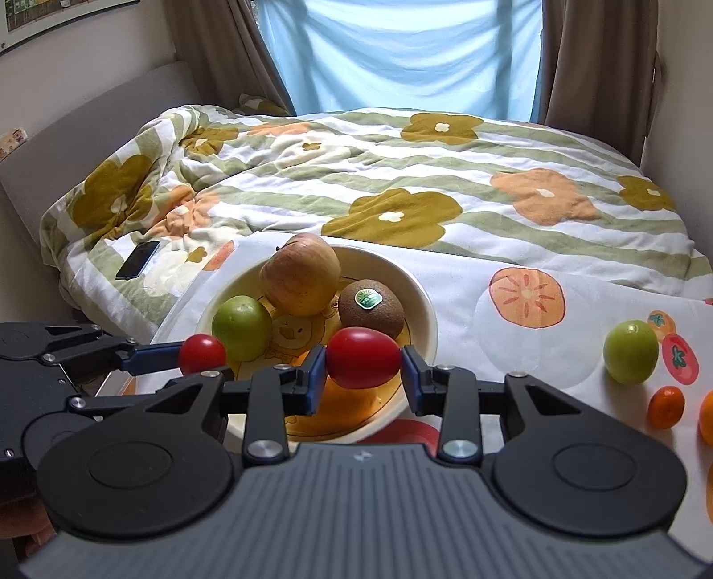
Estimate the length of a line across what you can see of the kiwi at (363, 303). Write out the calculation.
Physical size ≈ 5.4 cm
Edges: (338, 298), (404, 313)
Apparent size = √((404 − 338)² + (313 − 298)²) = 68 px
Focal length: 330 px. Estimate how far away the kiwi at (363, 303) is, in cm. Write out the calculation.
Depth = focal length × physical size / apparent size = 330 × 5.4 / 68 = 26.2 cm
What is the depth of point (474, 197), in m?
0.730
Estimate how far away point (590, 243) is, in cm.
59.7
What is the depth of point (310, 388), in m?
0.104
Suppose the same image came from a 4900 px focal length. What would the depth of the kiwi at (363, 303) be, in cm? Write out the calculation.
Depth = focal length × physical size / apparent size = 4900 × 5.4 / 68 = 389.1 cm
